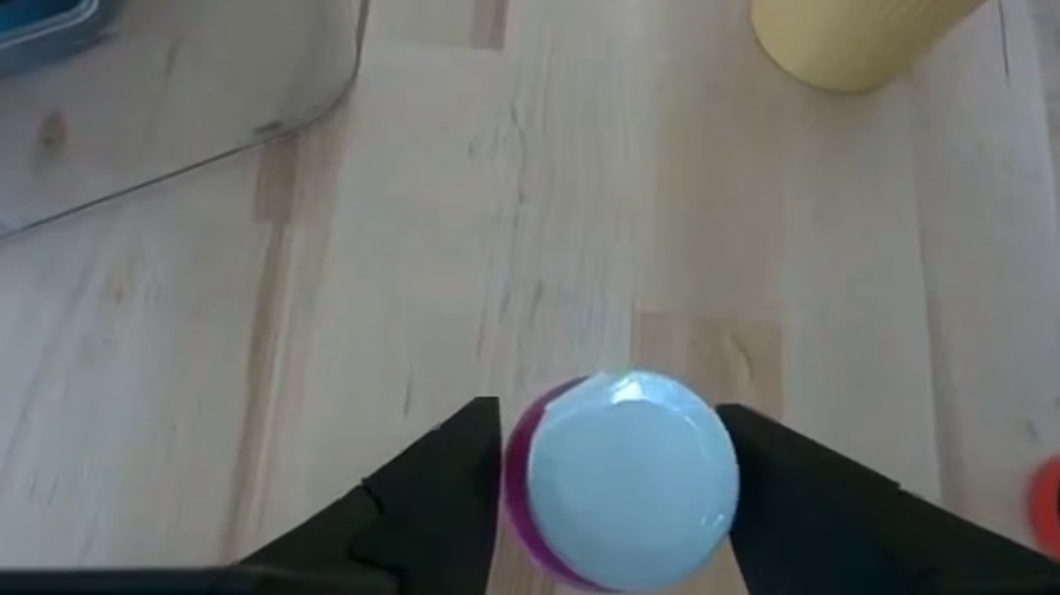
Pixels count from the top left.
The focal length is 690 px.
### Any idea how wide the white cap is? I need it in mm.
Approx. 28 millimetres

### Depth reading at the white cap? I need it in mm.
Approx. 90 millimetres

